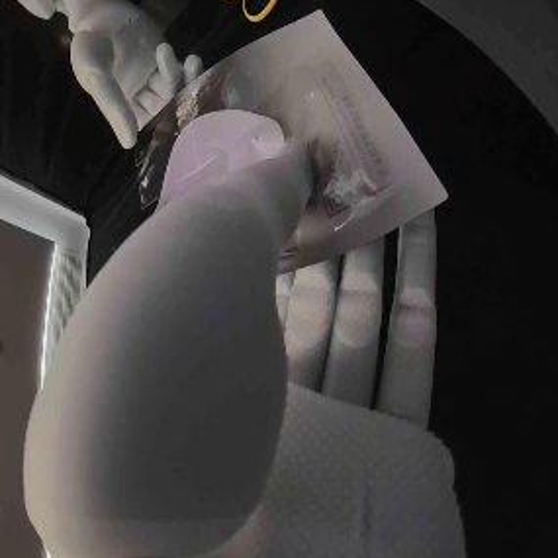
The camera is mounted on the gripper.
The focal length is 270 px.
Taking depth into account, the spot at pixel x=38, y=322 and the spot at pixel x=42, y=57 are 102.2 centimetres apart.
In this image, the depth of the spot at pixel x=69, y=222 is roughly 122.1 centimetres.
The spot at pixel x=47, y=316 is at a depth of 98.8 centimetres.
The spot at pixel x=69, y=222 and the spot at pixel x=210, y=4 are 125.5 centimetres apart.
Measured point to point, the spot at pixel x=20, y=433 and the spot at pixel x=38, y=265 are 70.5 centimetres apart.
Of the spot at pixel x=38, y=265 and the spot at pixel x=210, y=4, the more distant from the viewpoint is the spot at pixel x=38, y=265.
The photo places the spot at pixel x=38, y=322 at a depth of 93.8 centimetres.
